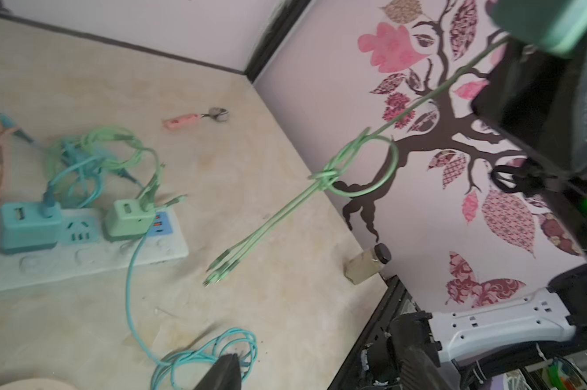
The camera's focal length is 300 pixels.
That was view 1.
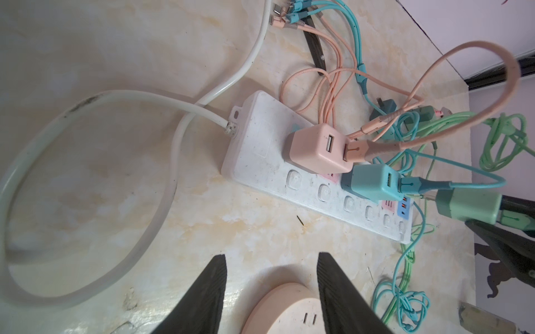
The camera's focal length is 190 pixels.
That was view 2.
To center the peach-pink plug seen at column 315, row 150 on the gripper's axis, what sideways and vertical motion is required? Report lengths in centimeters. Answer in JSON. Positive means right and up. {"right_cm": 3, "up_cm": 3}
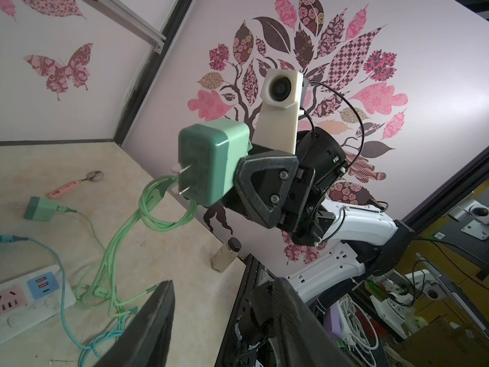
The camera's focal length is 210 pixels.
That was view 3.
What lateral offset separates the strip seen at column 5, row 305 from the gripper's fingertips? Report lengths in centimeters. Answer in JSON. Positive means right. {"right_cm": -31}
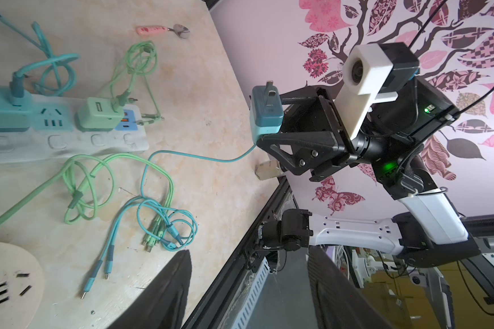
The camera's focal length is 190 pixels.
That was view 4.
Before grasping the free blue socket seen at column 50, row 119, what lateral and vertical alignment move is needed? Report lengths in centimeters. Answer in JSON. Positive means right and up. {"right_cm": -24, "up_cm": 2}
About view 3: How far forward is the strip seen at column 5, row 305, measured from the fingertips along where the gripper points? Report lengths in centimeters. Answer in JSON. {"estimate_cm": 12}
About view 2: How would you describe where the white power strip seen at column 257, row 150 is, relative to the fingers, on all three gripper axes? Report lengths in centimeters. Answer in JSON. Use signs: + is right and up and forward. {"right_cm": -1, "up_cm": 2, "forward_cm": 8}
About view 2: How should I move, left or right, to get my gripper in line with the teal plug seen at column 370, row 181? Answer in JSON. {"estimate": "right"}
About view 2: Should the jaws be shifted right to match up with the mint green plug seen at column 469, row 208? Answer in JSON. {"estimate": true}
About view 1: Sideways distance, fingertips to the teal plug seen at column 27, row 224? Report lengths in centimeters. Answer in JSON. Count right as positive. {"right_cm": -25}
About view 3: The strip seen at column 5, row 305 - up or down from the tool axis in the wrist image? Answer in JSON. {"estimate": "down"}
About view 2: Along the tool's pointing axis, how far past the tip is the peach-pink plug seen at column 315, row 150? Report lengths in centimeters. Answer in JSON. {"estimate_cm": 6}
